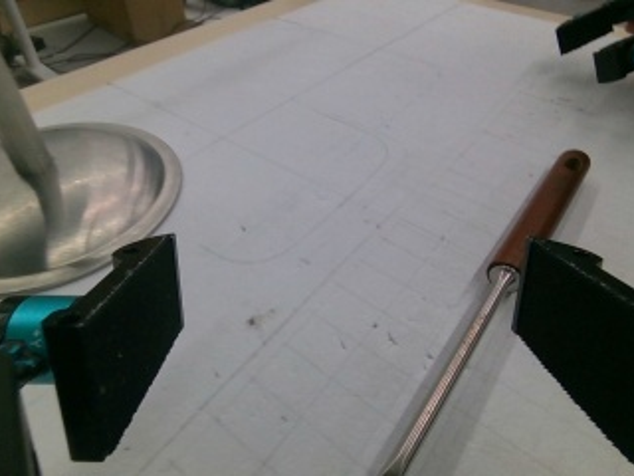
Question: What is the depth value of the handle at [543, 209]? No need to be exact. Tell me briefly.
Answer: The distance from the camera to the handle at [543, 209] is 22 cm.

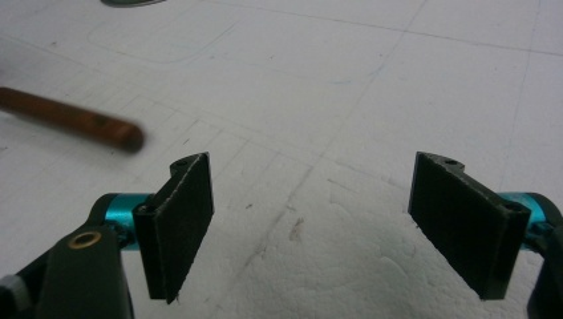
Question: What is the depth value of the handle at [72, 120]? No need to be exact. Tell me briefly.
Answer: The distance from the camera to the handle at [72, 120] is 17 cm.

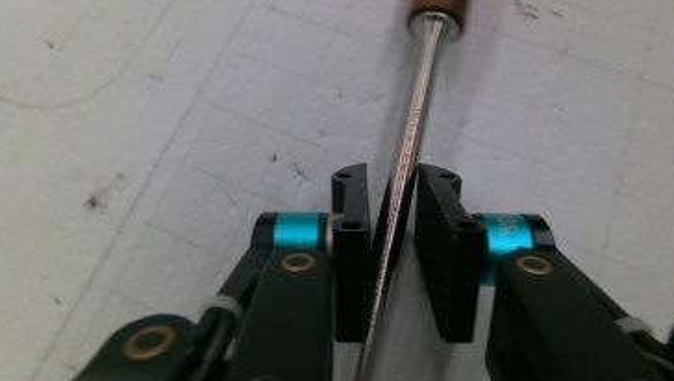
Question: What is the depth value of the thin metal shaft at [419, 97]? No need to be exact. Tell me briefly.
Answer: The distance from the camera to the thin metal shaft at [419, 97] is 12 cm.

